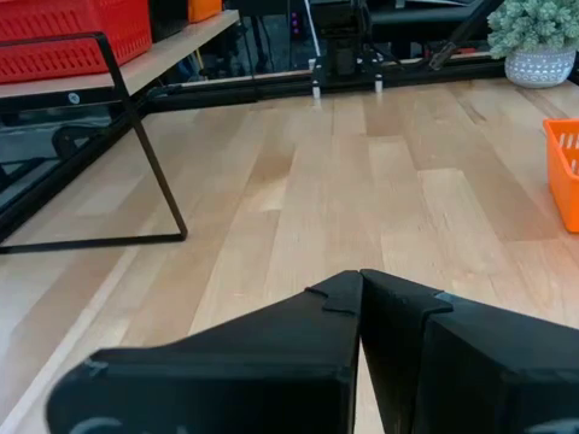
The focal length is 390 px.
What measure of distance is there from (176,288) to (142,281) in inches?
1.39

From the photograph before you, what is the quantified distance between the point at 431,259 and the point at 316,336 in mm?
270

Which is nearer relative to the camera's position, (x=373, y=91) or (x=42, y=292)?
(x=42, y=292)

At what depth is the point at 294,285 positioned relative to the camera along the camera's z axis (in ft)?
0.989

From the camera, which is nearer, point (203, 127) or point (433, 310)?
point (433, 310)

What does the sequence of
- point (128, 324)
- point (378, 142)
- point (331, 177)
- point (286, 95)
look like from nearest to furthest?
point (128, 324) → point (331, 177) → point (378, 142) → point (286, 95)

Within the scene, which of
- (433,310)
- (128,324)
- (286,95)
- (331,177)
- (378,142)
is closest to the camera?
(433,310)

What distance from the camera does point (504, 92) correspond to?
1.899 ft

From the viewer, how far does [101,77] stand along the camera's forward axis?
0.310m

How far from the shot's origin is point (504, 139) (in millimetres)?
451

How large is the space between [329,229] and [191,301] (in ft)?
0.437

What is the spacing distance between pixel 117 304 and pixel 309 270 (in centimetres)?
15.3

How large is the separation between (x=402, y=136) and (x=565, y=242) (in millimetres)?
251

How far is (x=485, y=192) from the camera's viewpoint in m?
0.365

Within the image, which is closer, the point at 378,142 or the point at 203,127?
the point at 378,142

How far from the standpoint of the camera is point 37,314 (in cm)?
32.6

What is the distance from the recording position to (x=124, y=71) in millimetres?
329

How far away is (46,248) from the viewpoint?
0.403 meters

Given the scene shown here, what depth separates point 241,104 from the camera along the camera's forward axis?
71.4 centimetres

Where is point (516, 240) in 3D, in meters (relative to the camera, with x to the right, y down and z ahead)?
(0.185, 0.019, 0.302)

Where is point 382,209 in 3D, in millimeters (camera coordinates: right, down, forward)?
(90, -7, 369)

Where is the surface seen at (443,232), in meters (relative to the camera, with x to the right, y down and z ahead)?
(0.133, 0.013, 0.325)

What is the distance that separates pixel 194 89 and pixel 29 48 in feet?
1.556
